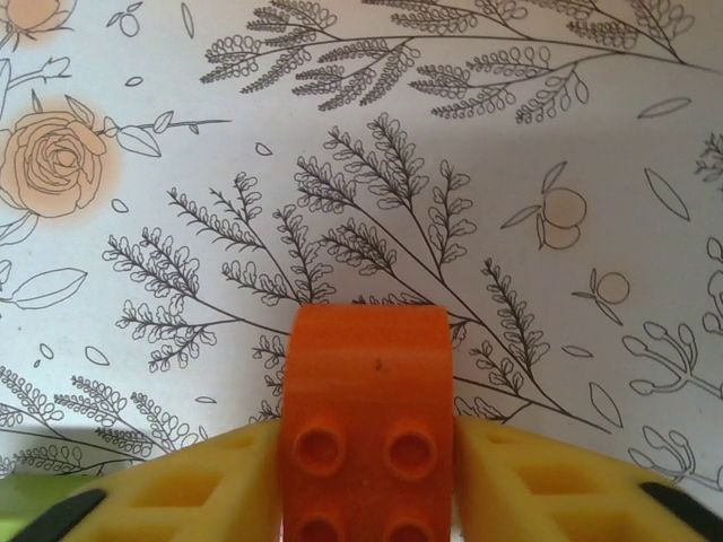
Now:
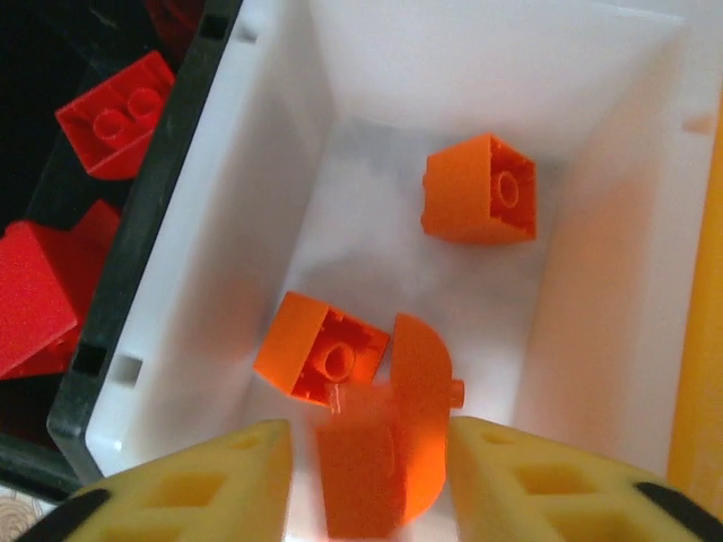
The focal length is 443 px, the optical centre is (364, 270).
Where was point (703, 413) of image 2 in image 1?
out of view
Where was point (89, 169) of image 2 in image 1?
out of view
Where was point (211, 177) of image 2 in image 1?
out of view
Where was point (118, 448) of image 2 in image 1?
out of view
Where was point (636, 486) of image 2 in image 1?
on the gripper
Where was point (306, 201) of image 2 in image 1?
out of view
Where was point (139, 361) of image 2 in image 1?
out of view
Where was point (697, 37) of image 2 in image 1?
out of view
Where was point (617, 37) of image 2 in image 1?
out of view
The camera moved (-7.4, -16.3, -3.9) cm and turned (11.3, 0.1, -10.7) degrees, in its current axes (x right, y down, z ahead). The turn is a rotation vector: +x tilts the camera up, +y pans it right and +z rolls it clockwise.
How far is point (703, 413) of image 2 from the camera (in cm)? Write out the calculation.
In image 1: out of view, so can't triangulate
Depth ≈ 8.6 cm
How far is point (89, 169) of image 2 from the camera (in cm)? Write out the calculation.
In image 1: out of view, so can't triangulate
Depth ≈ 16.8 cm
